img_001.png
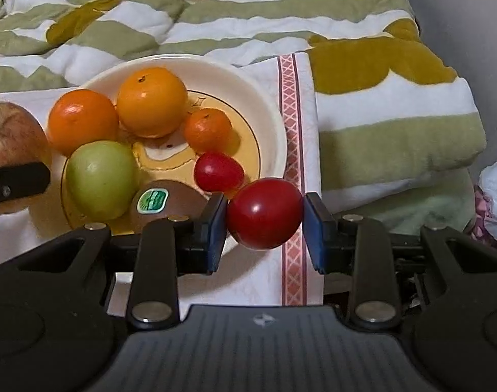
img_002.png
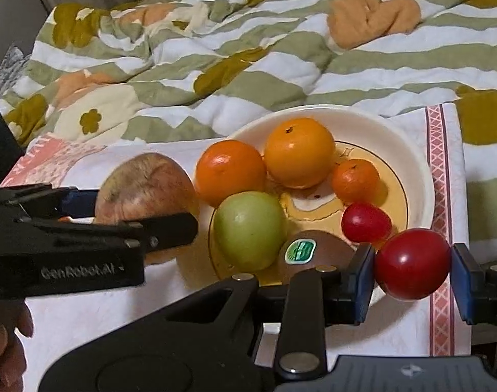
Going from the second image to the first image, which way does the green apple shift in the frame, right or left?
left
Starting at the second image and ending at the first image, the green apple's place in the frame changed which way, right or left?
left
